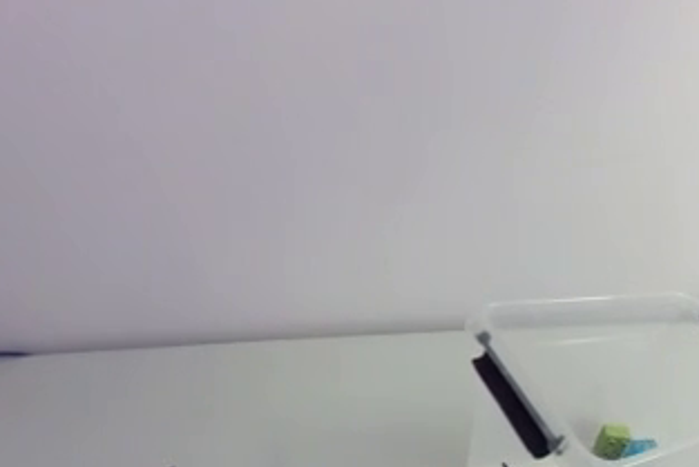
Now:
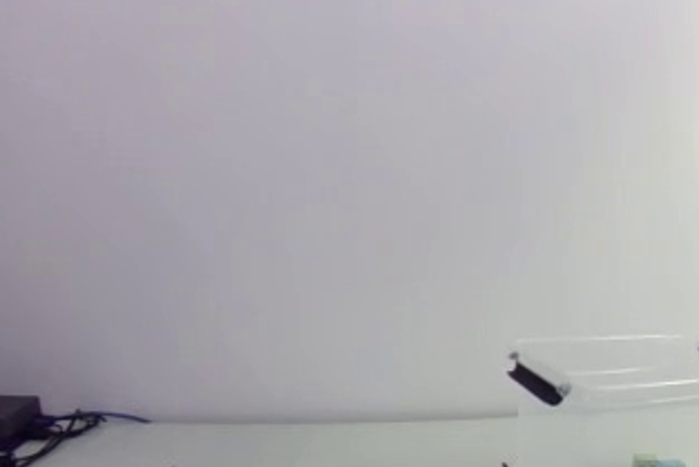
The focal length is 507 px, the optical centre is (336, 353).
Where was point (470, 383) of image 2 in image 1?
[401, 298]
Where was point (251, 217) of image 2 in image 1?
[118, 99]
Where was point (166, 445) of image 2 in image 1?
[44, 391]
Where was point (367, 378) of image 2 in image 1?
[277, 292]
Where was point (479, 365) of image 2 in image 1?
[413, 284]
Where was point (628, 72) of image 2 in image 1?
out of view
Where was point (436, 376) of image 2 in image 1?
[364, 288]
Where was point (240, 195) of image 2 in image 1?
[101, 70]
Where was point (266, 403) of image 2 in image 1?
[156, 325]
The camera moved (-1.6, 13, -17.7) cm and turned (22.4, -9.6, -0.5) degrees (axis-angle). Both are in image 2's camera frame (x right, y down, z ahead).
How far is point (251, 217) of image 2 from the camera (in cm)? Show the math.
Same point in image 1: (118, 99)
Lens distortion: too large to triangulate
Depth ≈ 72.2 cm
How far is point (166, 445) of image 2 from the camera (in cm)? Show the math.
Same point in image 1: (44, 391)
Lens distortion: too large to triangulate
Depth ≈ 70.4 cm
